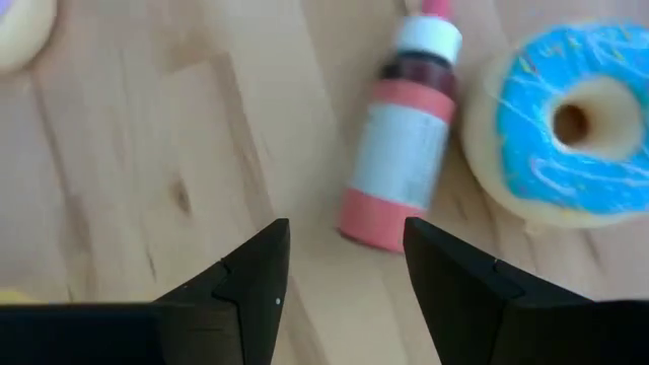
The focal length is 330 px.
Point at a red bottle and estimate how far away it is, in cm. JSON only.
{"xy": [397, 169], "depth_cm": 12.7}
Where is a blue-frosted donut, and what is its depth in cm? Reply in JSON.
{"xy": [553, 132], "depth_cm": 12.7}
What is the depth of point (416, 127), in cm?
12.7
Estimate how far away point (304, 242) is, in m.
0.168
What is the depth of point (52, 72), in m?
0.192
